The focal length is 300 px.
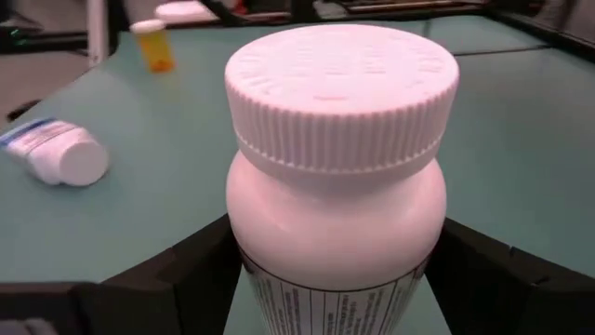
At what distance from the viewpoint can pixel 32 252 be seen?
8.32 inches

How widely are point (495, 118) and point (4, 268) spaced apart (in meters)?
0.437

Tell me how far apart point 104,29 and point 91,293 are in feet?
2.120

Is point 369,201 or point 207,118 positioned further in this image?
point 207,118

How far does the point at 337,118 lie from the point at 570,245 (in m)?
0.227

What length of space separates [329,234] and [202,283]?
0.106ft

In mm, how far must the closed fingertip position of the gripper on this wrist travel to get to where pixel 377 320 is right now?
37

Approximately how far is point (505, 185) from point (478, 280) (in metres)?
0.206

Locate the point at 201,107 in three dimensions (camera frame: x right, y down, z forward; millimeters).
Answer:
(-118, -74, 364)

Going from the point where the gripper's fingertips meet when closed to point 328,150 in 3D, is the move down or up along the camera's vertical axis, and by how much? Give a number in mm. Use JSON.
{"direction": "up", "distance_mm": 22}

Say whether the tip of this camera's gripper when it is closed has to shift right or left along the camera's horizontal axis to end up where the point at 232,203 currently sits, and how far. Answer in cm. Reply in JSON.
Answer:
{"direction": "left", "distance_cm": 2.8}

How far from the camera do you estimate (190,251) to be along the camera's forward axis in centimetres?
7.2

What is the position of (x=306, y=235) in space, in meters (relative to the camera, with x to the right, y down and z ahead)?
(0.002, 0.015, 0.068)

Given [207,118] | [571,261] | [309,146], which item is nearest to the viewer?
[309,146]

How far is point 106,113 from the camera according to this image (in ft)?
1.202

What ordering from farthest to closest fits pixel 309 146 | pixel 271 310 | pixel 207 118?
pixel 207 118 → pixel 271 310 → pixel 309 146

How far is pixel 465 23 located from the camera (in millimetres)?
560

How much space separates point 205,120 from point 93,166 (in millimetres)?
121

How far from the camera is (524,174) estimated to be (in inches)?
9.66

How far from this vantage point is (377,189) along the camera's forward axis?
0.066m

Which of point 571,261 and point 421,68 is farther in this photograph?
point 571,261

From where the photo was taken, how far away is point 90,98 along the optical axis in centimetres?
40.1

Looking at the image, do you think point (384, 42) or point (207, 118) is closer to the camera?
point (384, 42)

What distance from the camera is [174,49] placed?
1.746 ft

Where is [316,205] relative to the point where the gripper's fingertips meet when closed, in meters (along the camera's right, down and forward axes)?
(-0.007, -0.010, -0.042)

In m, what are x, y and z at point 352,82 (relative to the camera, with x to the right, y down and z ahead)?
(0.011, -0.018, 0.061)

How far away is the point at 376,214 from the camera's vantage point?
0.222 feet
